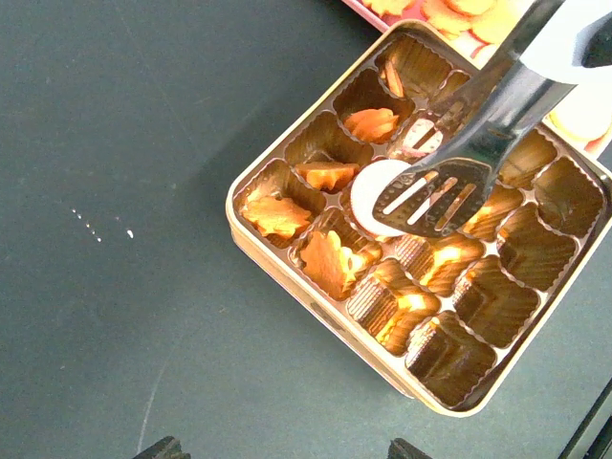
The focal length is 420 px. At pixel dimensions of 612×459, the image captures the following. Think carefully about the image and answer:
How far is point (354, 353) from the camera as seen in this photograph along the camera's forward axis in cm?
27.5

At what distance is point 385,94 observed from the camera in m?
0.270

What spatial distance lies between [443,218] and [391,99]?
0.327ft

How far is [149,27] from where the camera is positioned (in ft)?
1.007

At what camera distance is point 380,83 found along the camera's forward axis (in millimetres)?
269

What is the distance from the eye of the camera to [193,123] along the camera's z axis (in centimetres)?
29.5

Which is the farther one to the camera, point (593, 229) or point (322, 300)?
point (593, 229)

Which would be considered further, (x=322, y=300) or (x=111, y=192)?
(x=111, y=192)

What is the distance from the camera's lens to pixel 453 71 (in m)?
0.274

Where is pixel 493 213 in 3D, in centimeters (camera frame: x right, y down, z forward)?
(12.4, -1.0, 28.0)

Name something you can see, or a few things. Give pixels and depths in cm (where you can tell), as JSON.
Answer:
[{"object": "gold tin", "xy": [337, 316], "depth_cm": 22.9}, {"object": "pale round cookie", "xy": [372, 196]}]

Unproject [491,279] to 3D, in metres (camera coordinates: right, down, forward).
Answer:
(0.116, 0.032, 0.266)

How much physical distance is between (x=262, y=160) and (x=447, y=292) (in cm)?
13.1

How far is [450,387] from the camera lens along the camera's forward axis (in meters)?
0.243

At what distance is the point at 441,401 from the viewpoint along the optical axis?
23.6 cm

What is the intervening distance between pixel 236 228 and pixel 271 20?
185 mm

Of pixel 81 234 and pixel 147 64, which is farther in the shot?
pixel 147 64

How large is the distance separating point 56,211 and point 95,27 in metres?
0.143
